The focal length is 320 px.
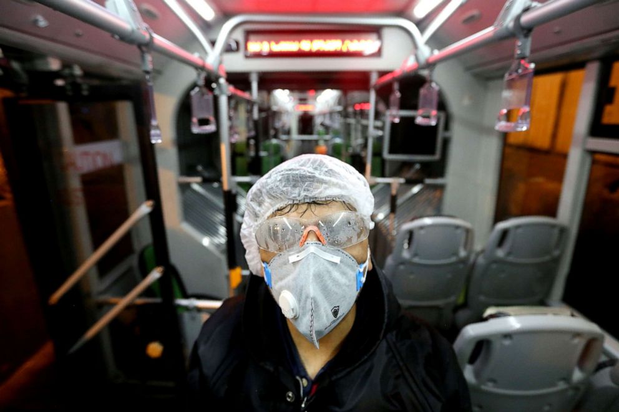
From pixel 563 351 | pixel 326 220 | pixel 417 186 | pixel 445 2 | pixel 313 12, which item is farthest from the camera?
pixel 417 186

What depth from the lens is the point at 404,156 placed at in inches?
159

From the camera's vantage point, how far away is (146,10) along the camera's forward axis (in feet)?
7.66

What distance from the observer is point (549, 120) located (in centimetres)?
305

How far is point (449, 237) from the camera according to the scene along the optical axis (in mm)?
2576

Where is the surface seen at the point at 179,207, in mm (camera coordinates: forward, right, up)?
(4039, -1656, -16)

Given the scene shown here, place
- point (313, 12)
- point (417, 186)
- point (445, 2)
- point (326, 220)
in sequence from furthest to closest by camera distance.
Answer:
1. point (417, 186)
2. point (313, 12)
3. point (445, 2)
4. point (326, 220)

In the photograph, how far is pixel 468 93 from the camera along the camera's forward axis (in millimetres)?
3721

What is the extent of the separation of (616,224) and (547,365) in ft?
5.82

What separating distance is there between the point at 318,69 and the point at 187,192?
232cm

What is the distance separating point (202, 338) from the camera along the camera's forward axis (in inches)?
47.3

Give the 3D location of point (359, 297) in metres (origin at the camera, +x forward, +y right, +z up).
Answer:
(1.15, 0.18, -0.33)

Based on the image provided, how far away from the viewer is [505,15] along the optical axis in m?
1.17

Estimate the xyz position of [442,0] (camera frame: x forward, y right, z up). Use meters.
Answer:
(2.43, 1.02, 1.57)

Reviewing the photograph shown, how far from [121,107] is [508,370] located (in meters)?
3.73

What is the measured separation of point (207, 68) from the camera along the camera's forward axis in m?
1.83

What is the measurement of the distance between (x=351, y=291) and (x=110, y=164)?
9.90 ft

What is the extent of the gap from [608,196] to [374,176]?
7.31ft

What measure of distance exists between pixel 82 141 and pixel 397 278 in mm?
3023

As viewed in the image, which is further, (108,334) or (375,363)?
(108,334)

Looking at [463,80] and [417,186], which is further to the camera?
[417,186]

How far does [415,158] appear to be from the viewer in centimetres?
400
